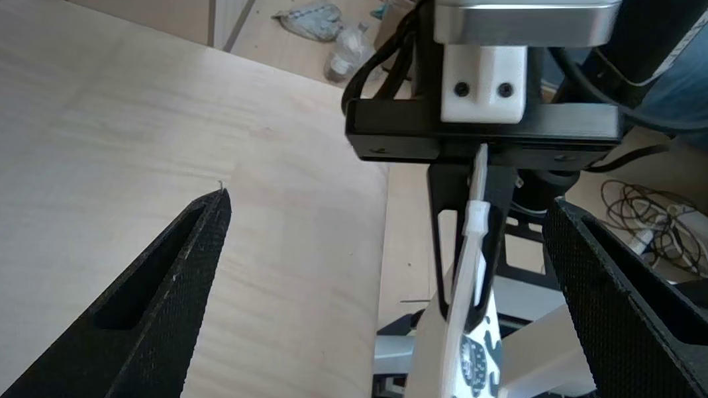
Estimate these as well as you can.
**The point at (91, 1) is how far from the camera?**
Around 38.1 cm.

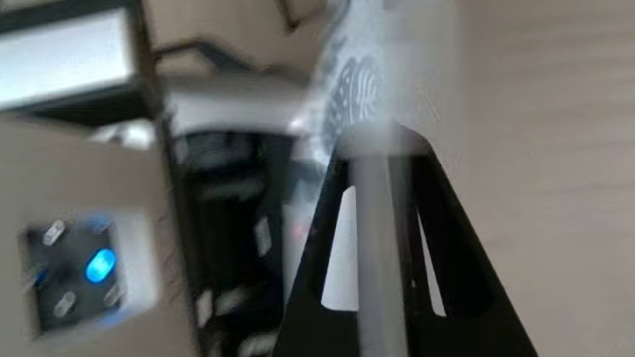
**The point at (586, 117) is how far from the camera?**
Around 22.7 cm.

